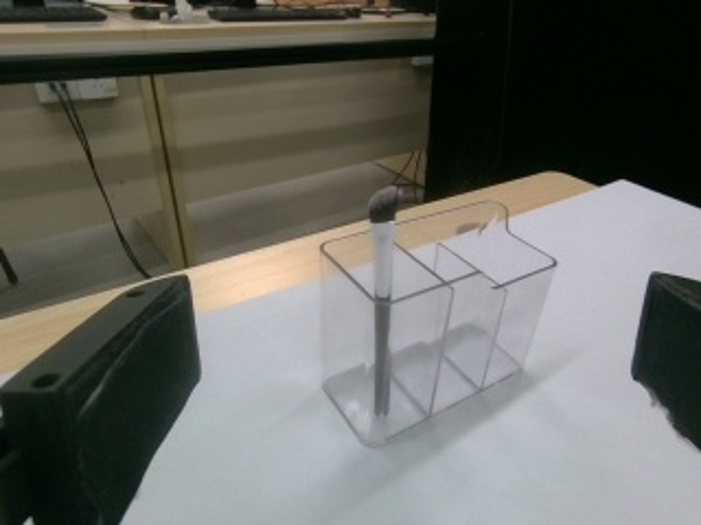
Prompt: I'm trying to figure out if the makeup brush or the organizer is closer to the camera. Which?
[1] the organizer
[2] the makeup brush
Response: [2]

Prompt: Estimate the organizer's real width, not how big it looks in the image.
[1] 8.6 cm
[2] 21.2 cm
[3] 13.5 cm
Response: [3]

